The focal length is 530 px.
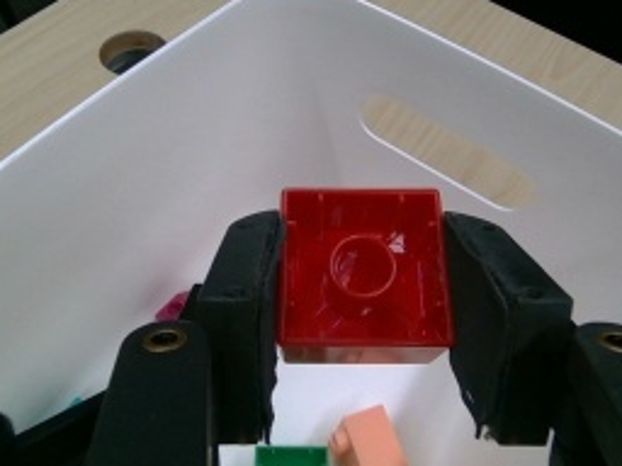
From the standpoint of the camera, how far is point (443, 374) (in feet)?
0.909

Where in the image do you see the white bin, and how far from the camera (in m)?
(581, 132), 0.184 m

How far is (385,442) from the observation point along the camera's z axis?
0.739 ft

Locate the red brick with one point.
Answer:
(363, 273)

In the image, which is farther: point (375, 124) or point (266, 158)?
point (375, 124)

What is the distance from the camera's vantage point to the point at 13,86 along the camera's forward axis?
359 millimetres

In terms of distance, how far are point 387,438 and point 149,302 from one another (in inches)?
5.13

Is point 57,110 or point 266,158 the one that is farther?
point 57,110

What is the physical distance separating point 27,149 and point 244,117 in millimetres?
105

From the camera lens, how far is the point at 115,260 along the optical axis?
8.64 inches

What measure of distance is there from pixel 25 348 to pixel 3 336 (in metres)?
0.016

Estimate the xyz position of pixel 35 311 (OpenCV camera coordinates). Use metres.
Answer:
(-0.100, 0.029, 0.191)

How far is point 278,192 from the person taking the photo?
29.7 cm

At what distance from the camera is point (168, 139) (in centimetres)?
20.4

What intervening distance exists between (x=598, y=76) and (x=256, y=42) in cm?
34.4

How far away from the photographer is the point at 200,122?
214 millimetres

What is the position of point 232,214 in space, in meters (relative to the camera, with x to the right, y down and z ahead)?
(-0.042, -0.010, 0.283)

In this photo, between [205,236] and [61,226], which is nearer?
[61,226]

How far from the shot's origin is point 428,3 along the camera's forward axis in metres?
0.457
